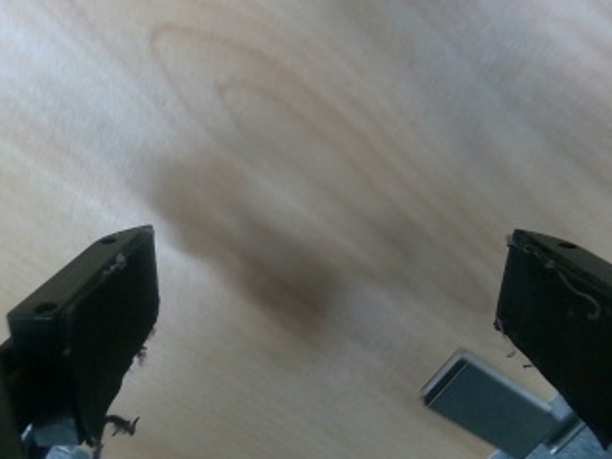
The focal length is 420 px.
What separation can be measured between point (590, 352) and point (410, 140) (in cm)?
6.6

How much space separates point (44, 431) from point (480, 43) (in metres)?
0.13

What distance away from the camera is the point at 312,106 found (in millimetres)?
112

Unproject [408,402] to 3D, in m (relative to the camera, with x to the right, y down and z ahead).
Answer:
(0.034, 0.059, 0.142)

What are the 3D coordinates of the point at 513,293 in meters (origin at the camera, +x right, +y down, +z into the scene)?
(0.045, 0.014, 0.092)

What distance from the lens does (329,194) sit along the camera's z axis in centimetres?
11.9

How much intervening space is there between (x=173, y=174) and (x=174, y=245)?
0.068 ft

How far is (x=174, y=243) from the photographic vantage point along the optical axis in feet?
0.39

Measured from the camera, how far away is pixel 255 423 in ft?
0.46

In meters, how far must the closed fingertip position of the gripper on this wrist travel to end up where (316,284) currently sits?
0.02

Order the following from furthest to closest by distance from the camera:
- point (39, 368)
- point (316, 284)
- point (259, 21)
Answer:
point (316, 284)
point (259, 21)
point (39, 368)

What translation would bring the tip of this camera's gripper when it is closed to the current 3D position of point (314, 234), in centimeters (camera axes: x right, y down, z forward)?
(-0.1, -0.5, 0.9)

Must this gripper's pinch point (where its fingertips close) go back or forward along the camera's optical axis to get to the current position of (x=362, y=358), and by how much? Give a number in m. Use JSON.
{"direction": "forward", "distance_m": 0.023}

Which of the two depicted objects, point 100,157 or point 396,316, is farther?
point 396,316

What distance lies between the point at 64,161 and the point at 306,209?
0.07 meters

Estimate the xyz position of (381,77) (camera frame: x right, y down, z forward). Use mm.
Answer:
(20, -40, 111)

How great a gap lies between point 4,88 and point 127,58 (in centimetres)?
3.3

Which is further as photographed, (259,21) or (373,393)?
(373,393)

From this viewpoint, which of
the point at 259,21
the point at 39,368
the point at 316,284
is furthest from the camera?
the point at 316,284

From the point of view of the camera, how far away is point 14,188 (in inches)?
4.36

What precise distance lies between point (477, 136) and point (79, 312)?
107 mm

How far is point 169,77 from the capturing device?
0.349ft

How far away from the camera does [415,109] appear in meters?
0.11

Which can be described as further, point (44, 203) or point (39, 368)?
point (44, 203)

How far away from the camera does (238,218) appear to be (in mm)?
119

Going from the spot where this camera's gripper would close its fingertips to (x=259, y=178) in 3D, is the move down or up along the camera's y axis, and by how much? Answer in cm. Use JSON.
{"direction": "up", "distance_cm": 2.1}

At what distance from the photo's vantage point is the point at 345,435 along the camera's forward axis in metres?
0.14
